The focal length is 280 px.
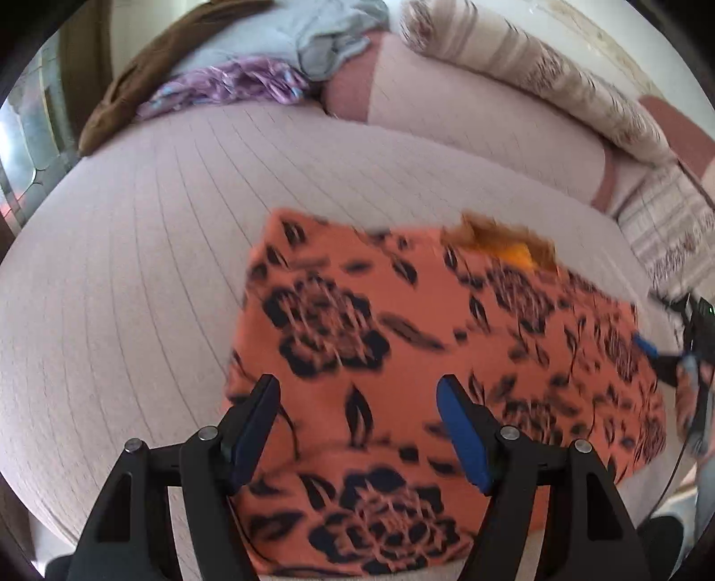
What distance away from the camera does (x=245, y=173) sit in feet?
1.013

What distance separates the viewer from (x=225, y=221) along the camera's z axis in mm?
251

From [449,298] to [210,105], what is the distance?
0.650 meters

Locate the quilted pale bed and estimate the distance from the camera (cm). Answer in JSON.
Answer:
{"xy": [133, 267], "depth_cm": 19.2}

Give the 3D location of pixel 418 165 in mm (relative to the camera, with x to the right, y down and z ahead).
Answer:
(100, -229, 402)

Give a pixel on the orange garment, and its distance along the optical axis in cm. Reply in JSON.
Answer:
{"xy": [425, 357], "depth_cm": 18.0}

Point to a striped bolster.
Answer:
(536, 75)

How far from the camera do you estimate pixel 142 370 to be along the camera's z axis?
0.146 metres

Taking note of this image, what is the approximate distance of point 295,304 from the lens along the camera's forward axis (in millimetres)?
186

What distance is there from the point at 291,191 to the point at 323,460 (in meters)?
0.280

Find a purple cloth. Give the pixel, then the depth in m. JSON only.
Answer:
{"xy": [233, 85], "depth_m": 0.406}

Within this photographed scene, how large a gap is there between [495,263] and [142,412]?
0.330m

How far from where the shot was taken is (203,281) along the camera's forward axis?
205mm

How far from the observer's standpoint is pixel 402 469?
0.443 feet

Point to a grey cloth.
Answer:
[322,35]

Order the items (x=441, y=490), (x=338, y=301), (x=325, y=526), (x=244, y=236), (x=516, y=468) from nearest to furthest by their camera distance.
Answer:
(x=516, y=468) < (x=325, y=526) < (x=441, y=490) < (x=338, y=301) < (x=244, y=236)

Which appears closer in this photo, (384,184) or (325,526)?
(325,526)

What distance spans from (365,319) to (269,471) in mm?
116

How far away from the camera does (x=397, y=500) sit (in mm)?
124

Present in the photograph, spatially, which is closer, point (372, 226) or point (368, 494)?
point (368, 494)

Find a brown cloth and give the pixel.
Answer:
[133, 75]

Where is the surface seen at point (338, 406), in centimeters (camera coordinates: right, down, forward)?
(-1.1, 5.9, 15.1)

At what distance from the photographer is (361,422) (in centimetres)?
14.8
